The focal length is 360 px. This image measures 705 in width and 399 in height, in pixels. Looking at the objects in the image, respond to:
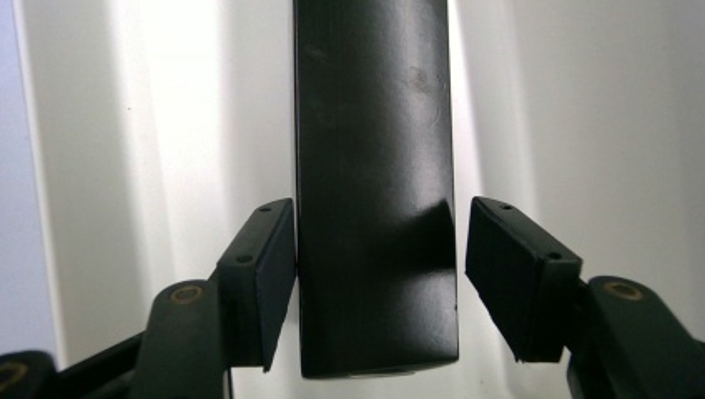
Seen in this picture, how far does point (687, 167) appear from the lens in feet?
0.390

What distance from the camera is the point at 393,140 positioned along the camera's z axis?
0.302ft

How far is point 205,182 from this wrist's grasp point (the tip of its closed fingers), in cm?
8.1

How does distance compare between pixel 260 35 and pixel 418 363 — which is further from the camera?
pixel 260 35

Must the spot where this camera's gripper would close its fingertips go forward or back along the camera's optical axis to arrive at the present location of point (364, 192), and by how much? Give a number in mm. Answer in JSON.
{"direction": "back", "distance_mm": 22}

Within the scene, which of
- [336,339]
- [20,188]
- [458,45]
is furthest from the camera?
[458,45]

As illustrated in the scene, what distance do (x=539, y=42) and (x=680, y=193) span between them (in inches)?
3.45

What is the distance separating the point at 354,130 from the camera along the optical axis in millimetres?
91

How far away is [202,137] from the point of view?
0.494ft

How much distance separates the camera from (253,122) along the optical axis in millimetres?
156

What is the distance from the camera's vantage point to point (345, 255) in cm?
8.9

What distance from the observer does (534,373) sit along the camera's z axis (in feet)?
0.590

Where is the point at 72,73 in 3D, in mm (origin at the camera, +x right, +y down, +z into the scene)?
(-99, -44, 127)

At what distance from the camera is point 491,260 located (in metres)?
0.086

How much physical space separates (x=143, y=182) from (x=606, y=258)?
0.628 ft

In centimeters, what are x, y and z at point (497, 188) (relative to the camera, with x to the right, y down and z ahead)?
(7.3, -0.5, 18.1)

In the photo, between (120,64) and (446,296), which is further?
(120,64)

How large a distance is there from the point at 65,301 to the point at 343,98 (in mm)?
113

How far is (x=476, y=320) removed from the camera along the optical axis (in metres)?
0.179

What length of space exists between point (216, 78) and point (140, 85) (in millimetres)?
30

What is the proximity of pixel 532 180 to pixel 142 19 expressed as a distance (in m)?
0.189

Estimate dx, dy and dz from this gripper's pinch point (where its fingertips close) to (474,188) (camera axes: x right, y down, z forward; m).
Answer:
(0.052, -0.012, 0.067)

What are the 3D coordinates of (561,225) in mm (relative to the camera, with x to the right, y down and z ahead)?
(97, 12, 167)

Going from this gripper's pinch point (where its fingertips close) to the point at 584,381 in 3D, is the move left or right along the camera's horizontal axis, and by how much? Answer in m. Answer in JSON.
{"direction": "right", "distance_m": 0.033}

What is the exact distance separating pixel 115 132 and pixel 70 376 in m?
0.112

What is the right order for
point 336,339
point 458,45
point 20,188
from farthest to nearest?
point 458,45 → point 20,188 → point 336,339
